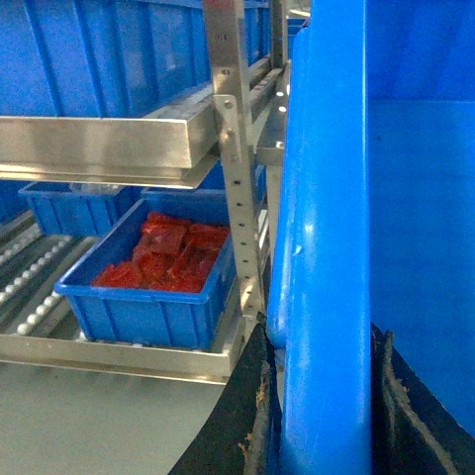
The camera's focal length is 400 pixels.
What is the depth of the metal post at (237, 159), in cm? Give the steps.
Actual size: about 5.7 cm
Endpoints: (221, 161), (253, 159)
Size in the image = sqrt((253 - 221)^2 + (161 - 159)^2) = 32 px
Distance from the camera = focal length * actual size / size in the image = 400 * 5.7 / 32 = 71.2 cm
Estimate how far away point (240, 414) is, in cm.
6.9
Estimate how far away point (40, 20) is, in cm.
48.8
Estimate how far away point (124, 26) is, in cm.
51.3
